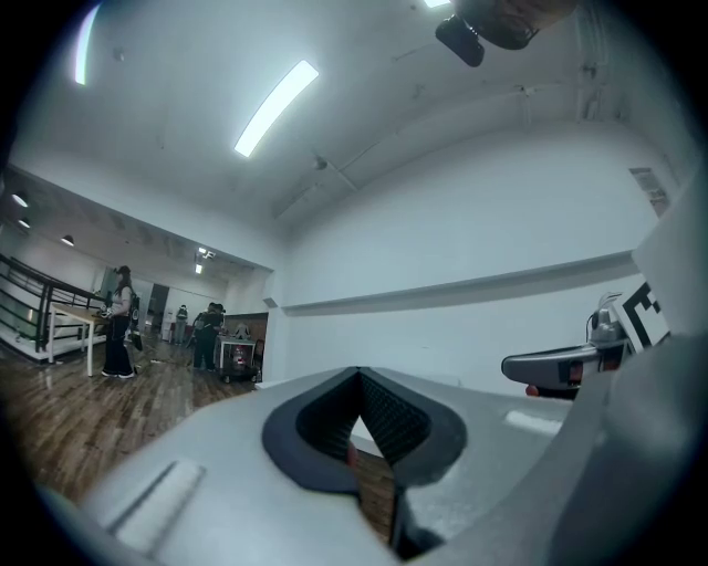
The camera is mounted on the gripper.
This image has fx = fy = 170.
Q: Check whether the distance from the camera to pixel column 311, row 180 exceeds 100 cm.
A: yep
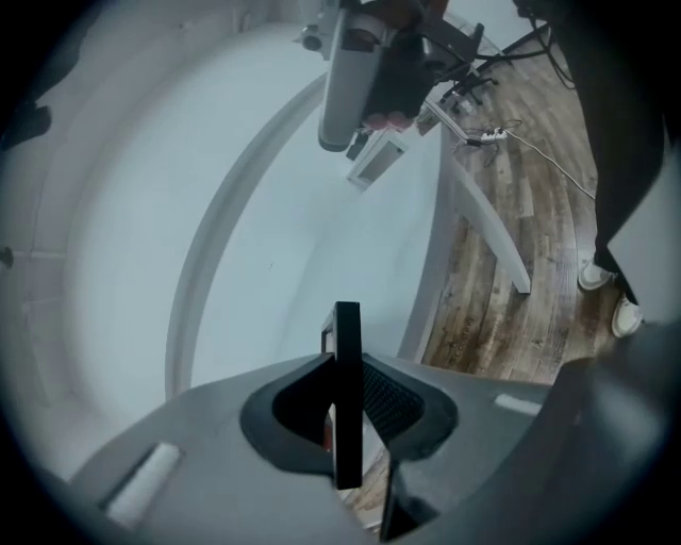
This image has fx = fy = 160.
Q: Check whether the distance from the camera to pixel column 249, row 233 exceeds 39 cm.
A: yep
